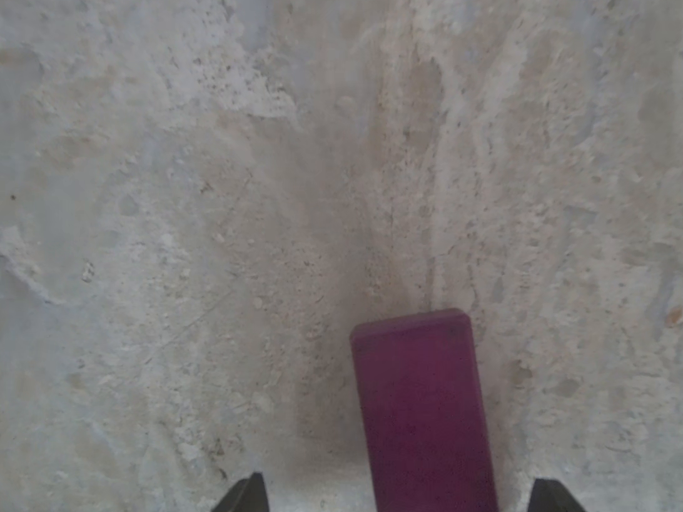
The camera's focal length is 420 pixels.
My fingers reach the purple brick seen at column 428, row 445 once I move 0.6 cm right, 0.7 cm up and 0.6 cm forward.
